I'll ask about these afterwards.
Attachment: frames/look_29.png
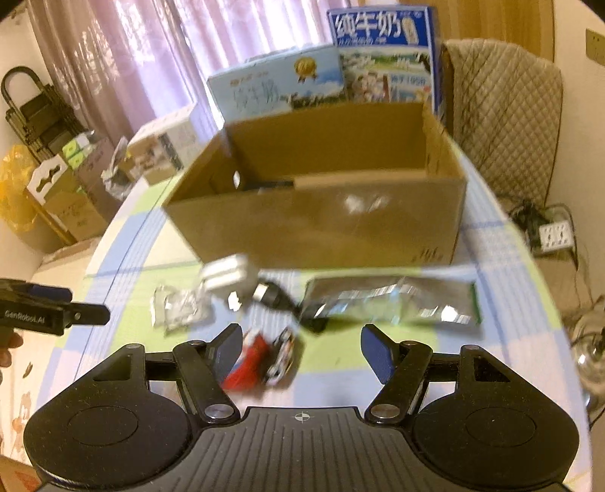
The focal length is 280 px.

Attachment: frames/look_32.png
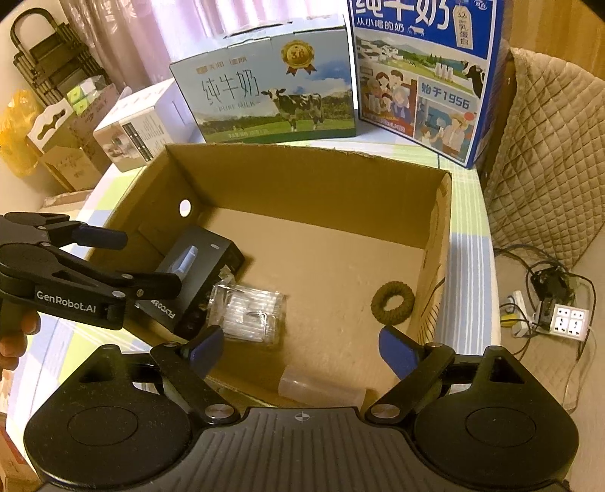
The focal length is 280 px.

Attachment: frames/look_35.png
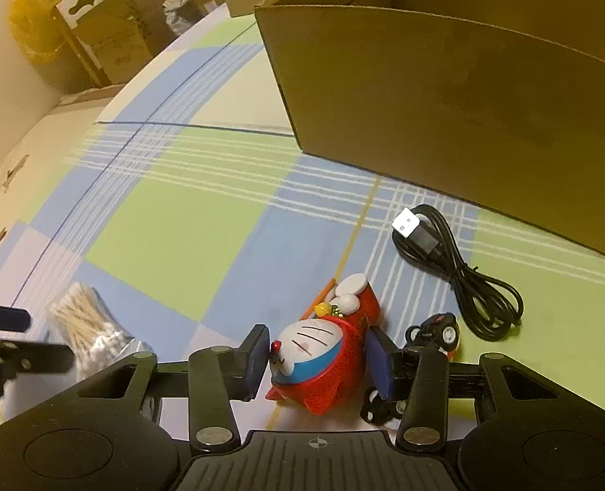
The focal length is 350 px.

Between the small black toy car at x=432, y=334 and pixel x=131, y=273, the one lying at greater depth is pixel x=131, y=273.
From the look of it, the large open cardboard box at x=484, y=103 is 15.0 centimetres from the camera.
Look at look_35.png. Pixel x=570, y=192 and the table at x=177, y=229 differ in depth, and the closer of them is pixel x=570, y=192.
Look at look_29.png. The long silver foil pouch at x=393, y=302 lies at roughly 25.4 centimetres from the camera.
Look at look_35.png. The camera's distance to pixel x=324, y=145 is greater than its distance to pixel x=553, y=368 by 10.8 centimetres.
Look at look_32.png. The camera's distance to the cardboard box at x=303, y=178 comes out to 29.2 centimetres.
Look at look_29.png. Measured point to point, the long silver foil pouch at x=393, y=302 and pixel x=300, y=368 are 11.5 centimetres apart.
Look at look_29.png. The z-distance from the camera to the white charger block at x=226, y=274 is 31.3 centimetres.
